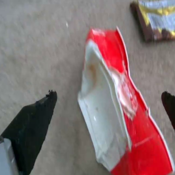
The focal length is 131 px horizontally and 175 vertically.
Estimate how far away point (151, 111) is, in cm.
21.3
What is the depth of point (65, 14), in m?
0.255
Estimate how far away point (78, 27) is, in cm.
24.9
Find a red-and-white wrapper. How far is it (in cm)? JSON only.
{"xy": [122, 112], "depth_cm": 14.7}
